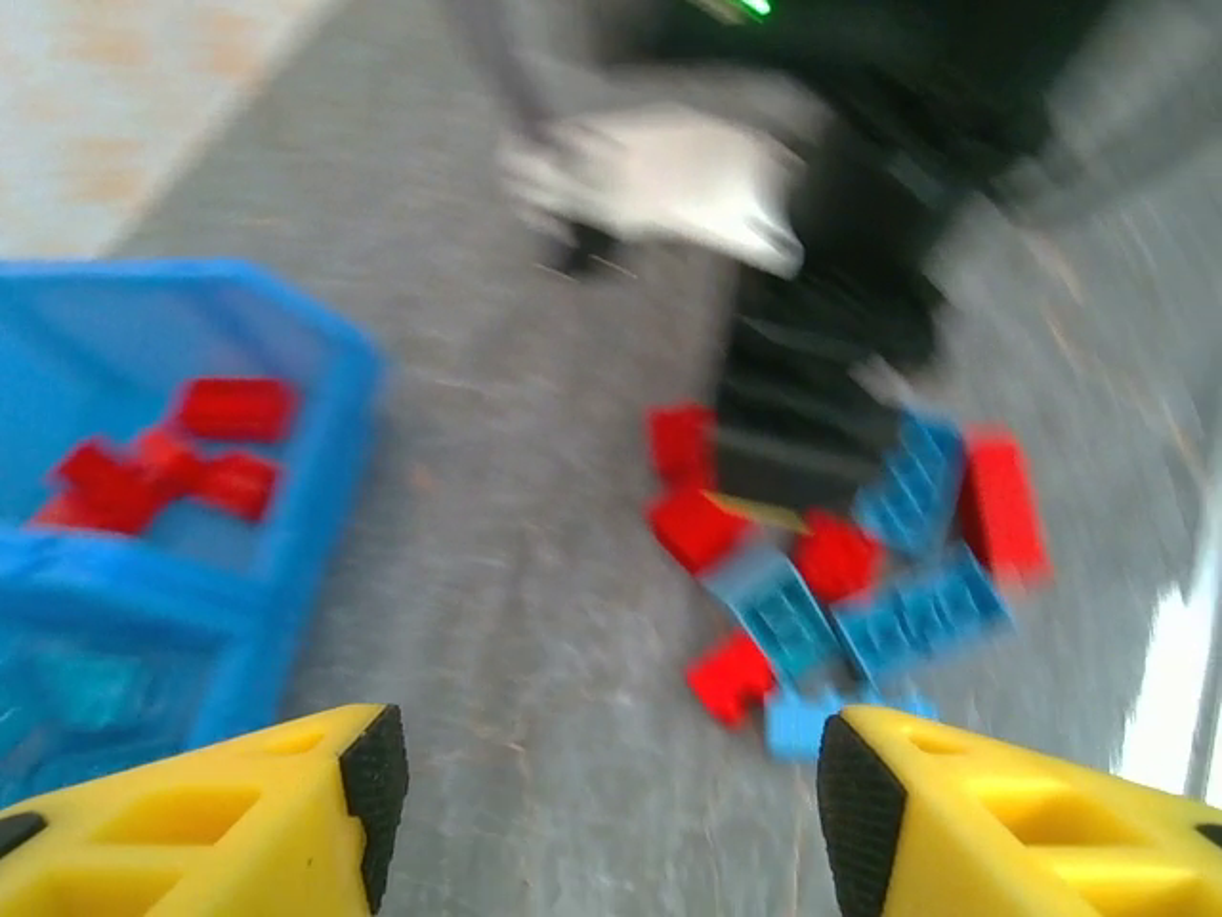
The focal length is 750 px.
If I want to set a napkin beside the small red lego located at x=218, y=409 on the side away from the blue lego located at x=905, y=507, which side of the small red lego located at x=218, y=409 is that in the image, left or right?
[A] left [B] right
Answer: [A]
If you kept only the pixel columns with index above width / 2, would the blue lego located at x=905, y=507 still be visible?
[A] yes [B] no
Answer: [A]
